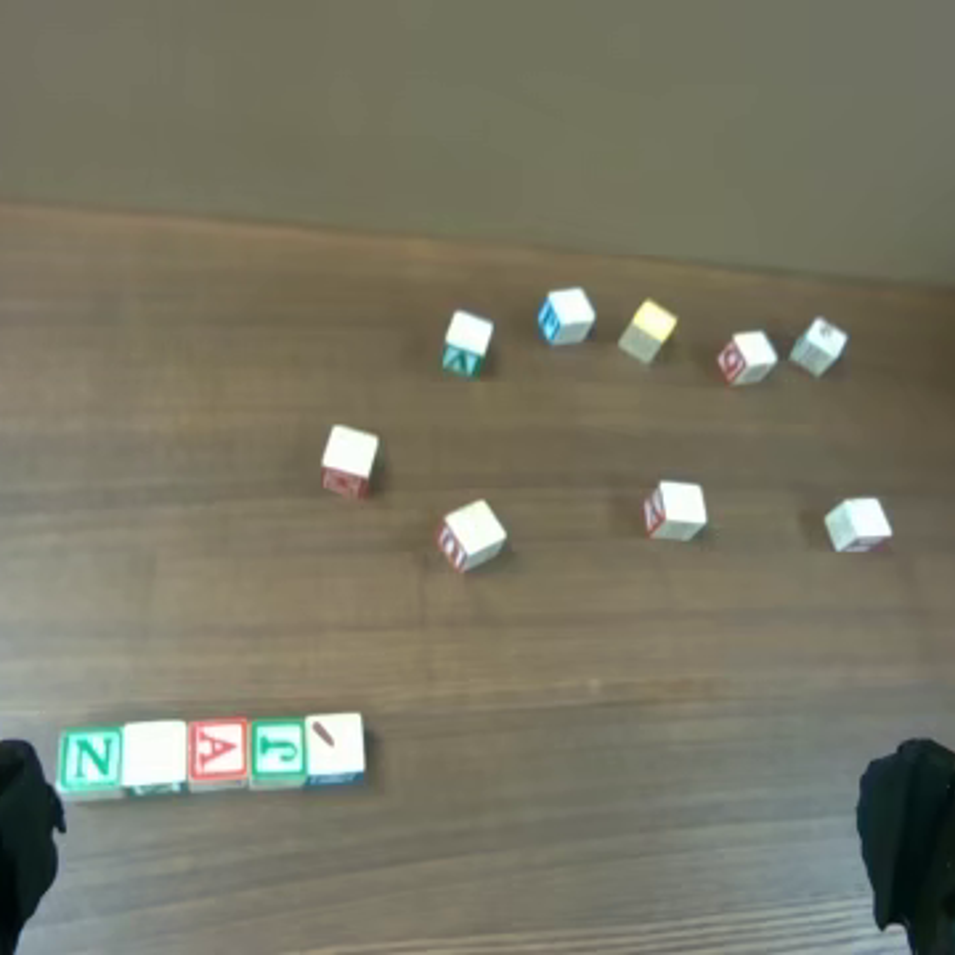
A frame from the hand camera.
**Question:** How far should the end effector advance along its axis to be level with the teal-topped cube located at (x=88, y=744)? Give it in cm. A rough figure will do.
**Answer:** 25cm from the fingertips.

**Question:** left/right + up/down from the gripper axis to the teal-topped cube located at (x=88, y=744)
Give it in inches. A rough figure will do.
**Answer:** Move 7in left and 9in down.

